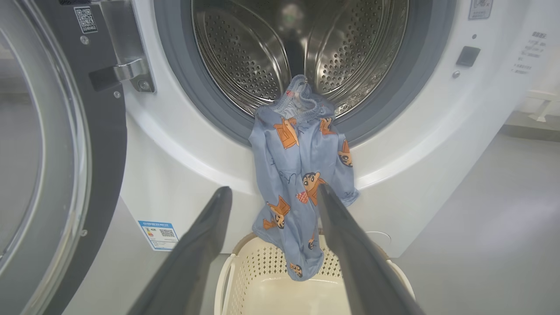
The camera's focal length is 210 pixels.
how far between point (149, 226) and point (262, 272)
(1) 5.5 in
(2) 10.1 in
2
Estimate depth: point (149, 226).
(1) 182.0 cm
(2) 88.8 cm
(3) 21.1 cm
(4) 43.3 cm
4
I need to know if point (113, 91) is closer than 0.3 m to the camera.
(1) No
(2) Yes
2
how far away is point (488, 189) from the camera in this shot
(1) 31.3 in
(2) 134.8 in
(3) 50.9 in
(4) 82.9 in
1
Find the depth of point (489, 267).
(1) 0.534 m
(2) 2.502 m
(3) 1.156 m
1
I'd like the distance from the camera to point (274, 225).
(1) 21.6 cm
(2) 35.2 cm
2
